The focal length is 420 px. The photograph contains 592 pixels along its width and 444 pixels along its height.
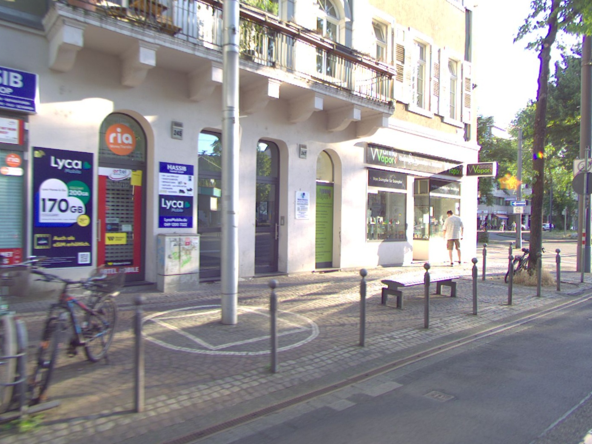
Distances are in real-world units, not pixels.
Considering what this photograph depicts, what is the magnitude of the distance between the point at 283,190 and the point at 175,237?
139 inches

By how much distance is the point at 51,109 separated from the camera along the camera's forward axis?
6925mm

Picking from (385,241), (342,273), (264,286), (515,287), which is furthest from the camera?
(385,241)

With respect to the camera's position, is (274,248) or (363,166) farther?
(363,166)

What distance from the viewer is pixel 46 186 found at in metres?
6.89

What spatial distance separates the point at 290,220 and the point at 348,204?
7.69 feet

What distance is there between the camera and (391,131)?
13.8 meters

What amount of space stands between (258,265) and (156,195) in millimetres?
3285

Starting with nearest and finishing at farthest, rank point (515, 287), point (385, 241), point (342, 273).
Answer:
1. point (515, 287)
2. point (342, 273)
3. point (385, 241)

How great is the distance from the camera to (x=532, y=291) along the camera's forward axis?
9.61 metres

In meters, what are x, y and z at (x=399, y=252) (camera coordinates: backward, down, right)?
(-14.19, 0.98, 3.39)

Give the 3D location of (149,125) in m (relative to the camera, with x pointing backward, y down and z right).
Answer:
(-8.24, -1.87, -2.94)

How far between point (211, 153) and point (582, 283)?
975 cm

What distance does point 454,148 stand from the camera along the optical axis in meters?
16.8

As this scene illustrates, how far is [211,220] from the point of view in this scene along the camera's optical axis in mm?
10607

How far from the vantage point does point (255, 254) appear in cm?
1233

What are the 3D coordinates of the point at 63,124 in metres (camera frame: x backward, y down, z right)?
(-7.06, -1.63, -4.05)

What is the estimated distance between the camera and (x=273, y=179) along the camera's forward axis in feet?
35.4

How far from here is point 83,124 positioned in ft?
23.9

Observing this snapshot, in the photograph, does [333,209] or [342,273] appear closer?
[342,273]

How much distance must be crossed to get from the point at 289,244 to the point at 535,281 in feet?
20.1

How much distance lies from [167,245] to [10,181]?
2847mm

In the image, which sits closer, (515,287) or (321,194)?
(515,287)
